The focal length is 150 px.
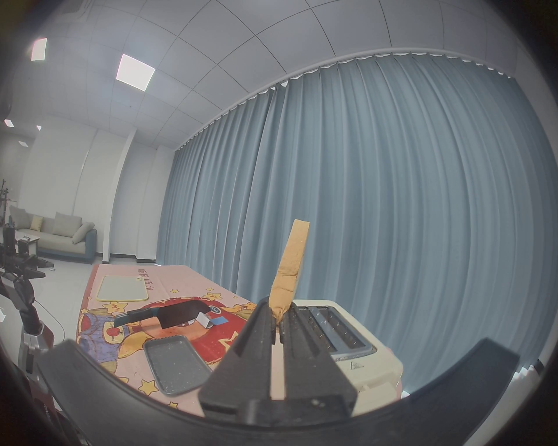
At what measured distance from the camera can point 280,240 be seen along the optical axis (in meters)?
1.18

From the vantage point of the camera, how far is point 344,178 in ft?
3.00

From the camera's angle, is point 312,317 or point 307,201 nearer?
point 312,317

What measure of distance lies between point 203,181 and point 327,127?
1756 millimetres

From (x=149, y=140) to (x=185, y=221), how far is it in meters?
2.58

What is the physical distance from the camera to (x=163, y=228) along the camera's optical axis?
2843 mm

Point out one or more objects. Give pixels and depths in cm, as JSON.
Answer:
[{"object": "bread", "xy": [289, 267], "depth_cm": 8.9}, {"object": "toaster", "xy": [349, 349], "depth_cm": 14.0}]

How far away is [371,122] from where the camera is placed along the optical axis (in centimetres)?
84.9

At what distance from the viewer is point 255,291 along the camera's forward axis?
1184 millimetres

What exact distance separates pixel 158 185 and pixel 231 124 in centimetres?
260.2

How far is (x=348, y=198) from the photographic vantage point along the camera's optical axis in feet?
2.94

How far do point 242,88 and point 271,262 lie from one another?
87.60 inches

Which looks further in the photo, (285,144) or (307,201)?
(285,144)

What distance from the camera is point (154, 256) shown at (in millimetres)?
2990

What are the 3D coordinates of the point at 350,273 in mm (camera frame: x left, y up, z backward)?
(-424, -304, -825)

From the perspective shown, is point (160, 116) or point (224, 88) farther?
point (160, 116)

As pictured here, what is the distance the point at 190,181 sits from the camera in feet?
7.47

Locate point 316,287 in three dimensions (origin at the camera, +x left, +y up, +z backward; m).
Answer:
(-0.241, -0.423, -0.918)
